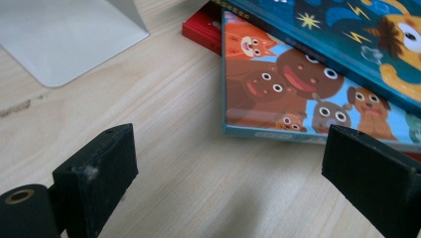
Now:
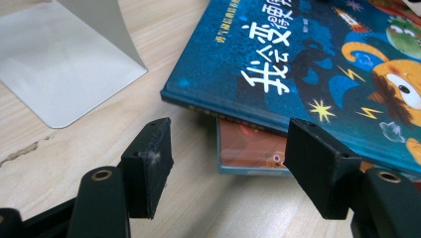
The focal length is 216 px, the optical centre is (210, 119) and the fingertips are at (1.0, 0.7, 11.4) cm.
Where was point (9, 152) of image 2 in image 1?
out of view
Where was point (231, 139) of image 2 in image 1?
[238, 99]
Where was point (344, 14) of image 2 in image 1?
out of view
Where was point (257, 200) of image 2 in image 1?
[263, 169]
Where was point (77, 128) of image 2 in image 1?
[73, 89]
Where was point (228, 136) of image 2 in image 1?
[235, 95]
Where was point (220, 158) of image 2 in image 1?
[226, 117]
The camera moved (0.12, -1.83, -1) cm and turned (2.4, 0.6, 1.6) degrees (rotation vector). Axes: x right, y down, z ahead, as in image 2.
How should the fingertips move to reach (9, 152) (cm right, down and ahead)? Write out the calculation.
Same point in image 1: out of view, so can't triangulate
Depth by eye ≈ 13.7 cm
Right of the camera ≈ -12.9 cm
Down from the camera ≈ 2.1 cm
Offset = (right, down, depth) - fingertips = (-12.9, 2.1, 13.7) - (1.0, 0.7, 11.4) = (-13.9, 1.4, 2.3) cm
Would the fingertips close on that exact spot? no
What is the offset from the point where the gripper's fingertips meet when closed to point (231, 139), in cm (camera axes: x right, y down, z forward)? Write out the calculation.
Same point in image 1: (238, 99)
Lens distortion: small
Corrected for the turn = (238, 99) rotated by (-2.4, -0.6, -1.6) degrees = (235, 107)
Parallax in y = 107 - 139 = -32 px
Pixels from centre = 107 - 119 = -12 px
Depth = (focal length × move down - pixels from centre × move ahead) / parallax = (216 × (-1.83) - (-12) × (-1)) / (-32) = (-395.28 - 12) / (-32) = -407.28 / (-32) = 12.7 cm
Right of the camera = (x - centre x) × depth / focal length = (231 - 210) × 12.7 / 216 = 1.2 cm
Down from the camera = (y - centre y) × depth / focal length = (139 - 119) × 12.7 / 216 = 1.2 cm
Offset = (right, down, depth) - fingertips = (1.2, 1.2, 12.7) - (1.0, 0.7, 11.4) = (0.2, 0.5, 1.3) cm
Would the fingertips close on that exact spot? maybe
